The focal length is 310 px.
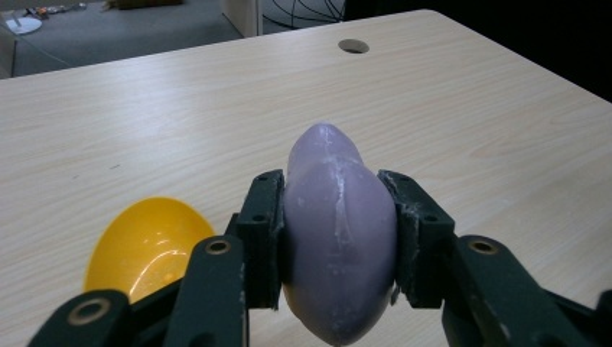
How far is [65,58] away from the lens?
179.9cm

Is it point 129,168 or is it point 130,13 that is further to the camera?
point 130,13

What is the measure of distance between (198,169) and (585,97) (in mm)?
546

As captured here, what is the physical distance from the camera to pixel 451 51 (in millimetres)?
524

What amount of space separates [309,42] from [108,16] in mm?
2393

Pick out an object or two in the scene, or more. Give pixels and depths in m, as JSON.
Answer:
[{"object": "purple eggplant-shaped toy", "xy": [337, 239], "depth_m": 0.072}]

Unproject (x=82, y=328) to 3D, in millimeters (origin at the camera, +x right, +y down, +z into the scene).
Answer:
(-36, 25, 49)

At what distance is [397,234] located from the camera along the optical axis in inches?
3.17

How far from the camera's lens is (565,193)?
0.32 meters

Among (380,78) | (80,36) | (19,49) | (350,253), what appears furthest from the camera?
(80,36)

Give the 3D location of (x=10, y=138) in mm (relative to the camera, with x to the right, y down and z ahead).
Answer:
(-289, -35, 304)

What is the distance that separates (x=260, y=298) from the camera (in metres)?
0.08

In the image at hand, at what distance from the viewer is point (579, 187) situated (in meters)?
0.33

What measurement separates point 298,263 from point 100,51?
233.0 cm

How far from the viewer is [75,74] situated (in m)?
0.39

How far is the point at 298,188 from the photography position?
0.08m

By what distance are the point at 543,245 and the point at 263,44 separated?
432 mm

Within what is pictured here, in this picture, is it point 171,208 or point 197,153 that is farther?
point 197,153
